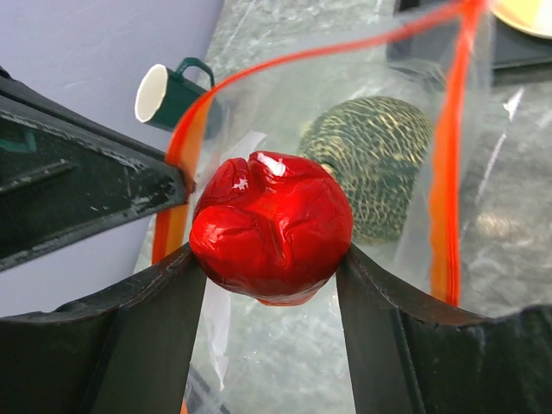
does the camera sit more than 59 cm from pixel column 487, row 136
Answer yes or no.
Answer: No.
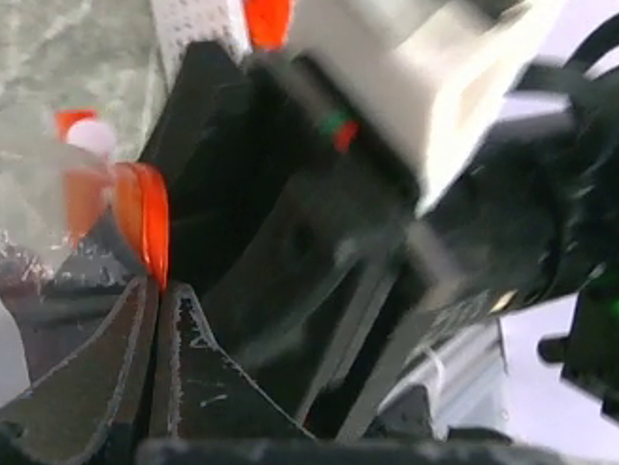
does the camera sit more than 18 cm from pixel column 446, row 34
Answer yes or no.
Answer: No.
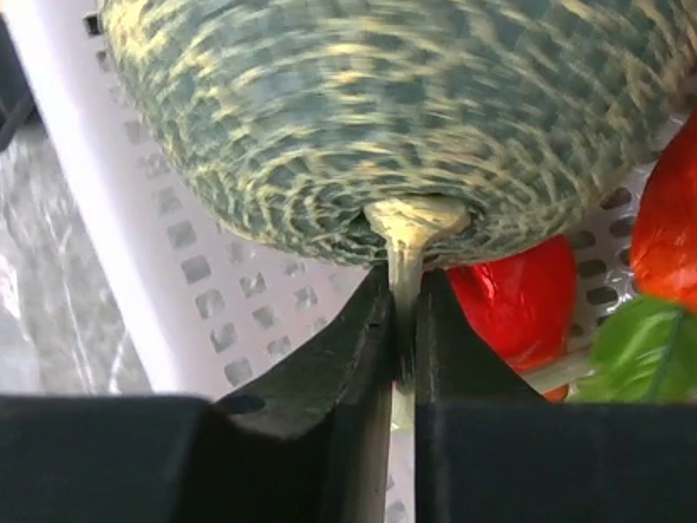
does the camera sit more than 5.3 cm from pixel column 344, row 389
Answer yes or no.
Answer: Yes.
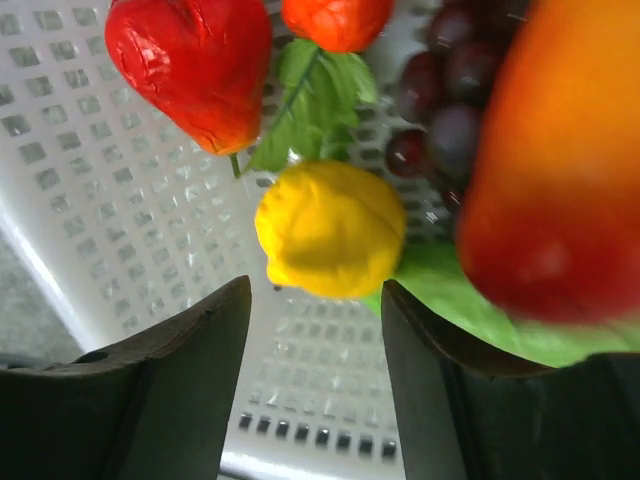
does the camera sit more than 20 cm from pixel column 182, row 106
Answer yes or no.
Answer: No.
